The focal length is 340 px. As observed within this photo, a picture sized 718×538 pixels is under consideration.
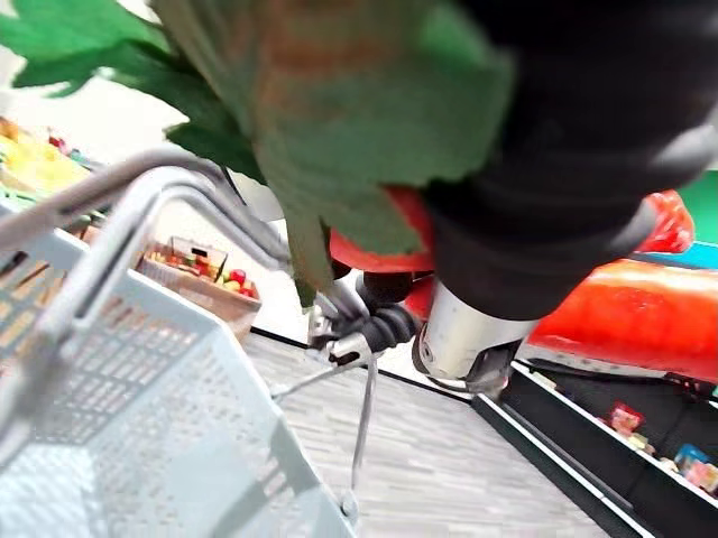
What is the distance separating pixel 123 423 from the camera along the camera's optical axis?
32.0 cm

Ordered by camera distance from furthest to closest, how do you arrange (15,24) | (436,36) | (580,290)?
(580,290), (15,24), (436,36)

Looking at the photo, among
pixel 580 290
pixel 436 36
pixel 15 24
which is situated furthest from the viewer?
pixel 580 290

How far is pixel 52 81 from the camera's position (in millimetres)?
78

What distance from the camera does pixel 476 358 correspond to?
0.08 m

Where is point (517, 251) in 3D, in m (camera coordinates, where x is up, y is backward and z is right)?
(0.004, -0.052, 0.023)

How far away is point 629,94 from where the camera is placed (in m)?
0.04

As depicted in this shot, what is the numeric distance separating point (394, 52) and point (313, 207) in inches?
1.44

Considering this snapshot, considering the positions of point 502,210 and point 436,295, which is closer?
point 502,210

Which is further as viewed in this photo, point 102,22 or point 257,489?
point 257,489

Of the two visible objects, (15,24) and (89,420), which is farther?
(89,420)

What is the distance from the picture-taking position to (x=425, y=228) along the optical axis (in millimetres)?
64

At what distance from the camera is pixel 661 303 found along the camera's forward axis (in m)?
0.12

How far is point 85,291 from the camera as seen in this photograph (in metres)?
0.12

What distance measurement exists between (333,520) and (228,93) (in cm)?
26.8

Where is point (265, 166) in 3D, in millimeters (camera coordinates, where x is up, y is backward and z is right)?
(22, -67, -21)

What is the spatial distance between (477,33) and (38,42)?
0.09 metres

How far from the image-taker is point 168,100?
0.07 meters

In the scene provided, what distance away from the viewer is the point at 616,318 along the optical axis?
11.9 cm

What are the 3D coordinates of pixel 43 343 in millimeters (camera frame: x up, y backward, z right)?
(-24, -124, -120)

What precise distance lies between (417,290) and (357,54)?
0.06m

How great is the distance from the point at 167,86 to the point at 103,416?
364 millimetres

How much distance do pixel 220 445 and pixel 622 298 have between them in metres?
0.30
